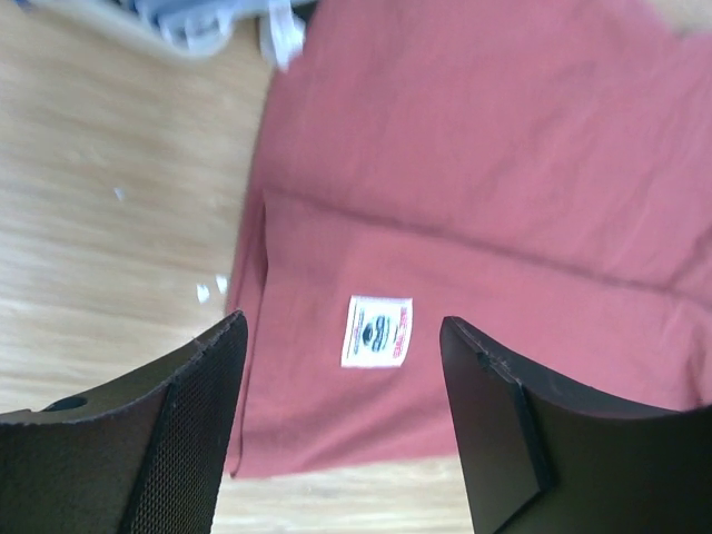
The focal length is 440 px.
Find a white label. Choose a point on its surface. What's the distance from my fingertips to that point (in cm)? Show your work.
Where the fingertips would meet: pixel (347, 323), depth ≈ 14.9 cm
White label: pixel (379, 325), depth ≈ 25.8 cm
Ahead = object depth − fingertip depth = 25.8 − 14.9 = 10.9 cm
Right of the fingertips ≈ 1.7 cm
Down from the fingertips ≈ 1.5 cm
Distance = √(ahead² + right² + down²) = √(10.9² + 1.7² + 1.5²) = 11.1 cm
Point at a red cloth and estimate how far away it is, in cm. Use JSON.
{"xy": [505, 155], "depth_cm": 28.1}
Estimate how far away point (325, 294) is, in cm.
24.5
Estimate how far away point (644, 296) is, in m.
0.358
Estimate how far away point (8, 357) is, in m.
0.189
